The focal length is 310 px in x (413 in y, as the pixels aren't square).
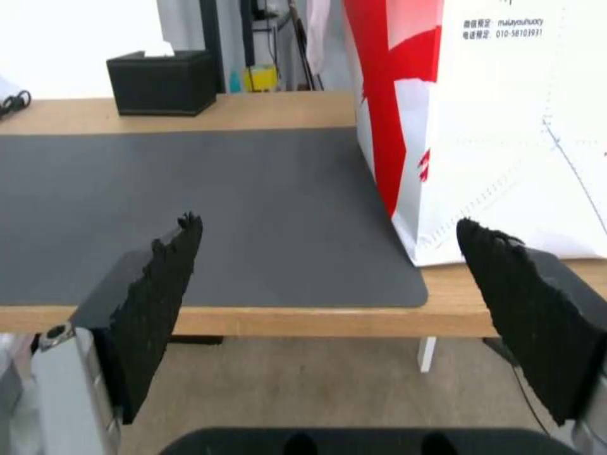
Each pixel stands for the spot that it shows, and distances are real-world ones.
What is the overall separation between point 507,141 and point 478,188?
36 mm

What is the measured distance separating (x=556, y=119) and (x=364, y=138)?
0.602ft

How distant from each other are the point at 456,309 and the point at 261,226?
22.5 cm

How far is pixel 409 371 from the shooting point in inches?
46.45

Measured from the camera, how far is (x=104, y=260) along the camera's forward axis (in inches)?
13.40

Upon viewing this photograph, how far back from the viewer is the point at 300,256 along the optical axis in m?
0.340

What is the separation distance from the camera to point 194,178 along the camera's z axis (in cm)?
47.1

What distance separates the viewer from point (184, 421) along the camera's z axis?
1034 millimetres

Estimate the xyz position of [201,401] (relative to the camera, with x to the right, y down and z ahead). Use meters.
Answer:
(-0.368, 0.461, 1.081)

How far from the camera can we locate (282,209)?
405 millimetres

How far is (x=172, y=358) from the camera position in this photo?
1.204 metres

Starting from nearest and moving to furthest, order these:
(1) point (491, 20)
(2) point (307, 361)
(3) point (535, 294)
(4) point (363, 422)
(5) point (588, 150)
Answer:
(3) point (535, 294)
(1) point (491, 20)
(5) point (588, 150)
(4) point (363, 422)
(2) point (307, 361)

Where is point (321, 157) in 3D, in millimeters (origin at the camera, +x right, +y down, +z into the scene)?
(27, -89, 514)

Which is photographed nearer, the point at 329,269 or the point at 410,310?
the point at 410,310

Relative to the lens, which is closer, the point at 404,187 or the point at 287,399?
the point at 404,187

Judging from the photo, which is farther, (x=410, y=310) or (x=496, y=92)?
(x=410, y=310)

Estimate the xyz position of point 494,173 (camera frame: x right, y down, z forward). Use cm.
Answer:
(16.9, -3.7, 27.3)

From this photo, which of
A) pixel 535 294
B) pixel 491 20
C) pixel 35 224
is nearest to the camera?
pixel 535 294

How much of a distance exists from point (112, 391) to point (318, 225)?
311 mm

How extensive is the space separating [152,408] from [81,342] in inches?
47.15

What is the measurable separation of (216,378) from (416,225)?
1.041 m

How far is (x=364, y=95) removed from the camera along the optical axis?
333mm

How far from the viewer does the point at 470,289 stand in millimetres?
300
